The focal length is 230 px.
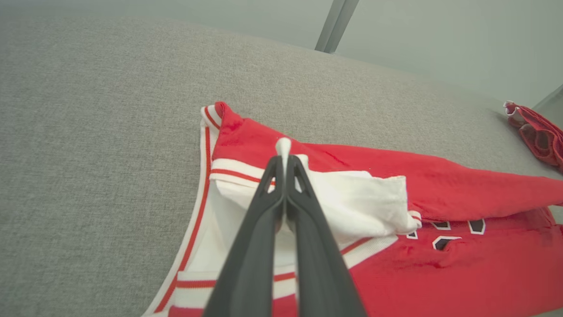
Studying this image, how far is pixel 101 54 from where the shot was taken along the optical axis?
9.01 inches

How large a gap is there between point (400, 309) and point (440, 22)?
0.767 meters

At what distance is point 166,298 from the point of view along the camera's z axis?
13.3 cm

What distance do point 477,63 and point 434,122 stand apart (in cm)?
65.6

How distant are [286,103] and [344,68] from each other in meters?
0.156

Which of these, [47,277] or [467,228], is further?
[467,228]

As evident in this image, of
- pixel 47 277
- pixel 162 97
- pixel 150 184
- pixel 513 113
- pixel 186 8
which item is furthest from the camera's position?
pixel 186 8

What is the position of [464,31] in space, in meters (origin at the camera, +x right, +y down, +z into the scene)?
(0.539, -0.374, 0.657)

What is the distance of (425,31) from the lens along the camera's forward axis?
0.651 meters

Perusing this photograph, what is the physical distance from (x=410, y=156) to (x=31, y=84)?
0.366 meters

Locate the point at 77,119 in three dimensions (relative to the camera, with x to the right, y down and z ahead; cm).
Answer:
(-16.4, -3.1, 17.8)

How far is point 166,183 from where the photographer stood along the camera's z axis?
17.0 centimetres

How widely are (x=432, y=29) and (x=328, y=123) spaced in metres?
0.634

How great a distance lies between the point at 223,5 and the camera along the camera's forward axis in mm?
553

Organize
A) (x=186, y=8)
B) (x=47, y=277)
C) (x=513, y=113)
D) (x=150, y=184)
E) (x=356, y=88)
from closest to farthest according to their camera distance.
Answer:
(x=47, y=277) → (x=150, y=184) → (x=356, y=88) → (x=513, y=113) → (x=186, y=8)

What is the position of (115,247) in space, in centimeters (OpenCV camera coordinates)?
(-10.1, 5.4, 13.9)

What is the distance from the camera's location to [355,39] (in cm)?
66.0

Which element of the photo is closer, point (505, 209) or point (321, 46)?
point (505, 209)

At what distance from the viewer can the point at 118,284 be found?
0.130m

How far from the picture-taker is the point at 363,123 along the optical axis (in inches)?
11.14

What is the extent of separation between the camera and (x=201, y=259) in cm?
14.7

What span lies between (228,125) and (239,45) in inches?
6.81

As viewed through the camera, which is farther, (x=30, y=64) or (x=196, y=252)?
(x=30, y=64)
